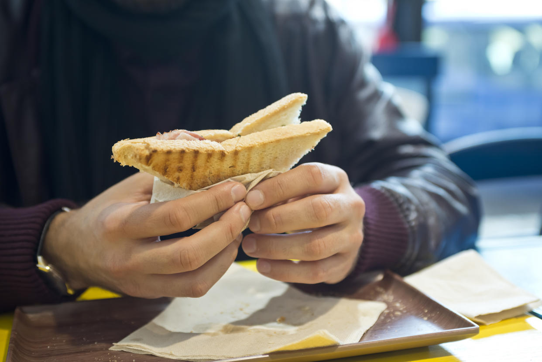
The camera sees the grilled bread slice @ x=220, y=155 at a depth of 0.439 m.
Measured from the camera, the farther of the paper wrapper @ x=183, y=192 and the spot at pixel x=424, y=256 is the spot at pixel x=424, y=256.
From the lens, the wristwatch @ x=49, y=268 is about 0.514 m away.
The spot at pixel x=324, y=243 has a depth from the camera of 0.485 m.
The distance from the camera to the spot at pixel x=319, y=233 is 0.489 m.
The estimated distance from the wristwatch @ x=49, y=268 to the paper wrapper @ x=183, y=192 is 0.150 m.
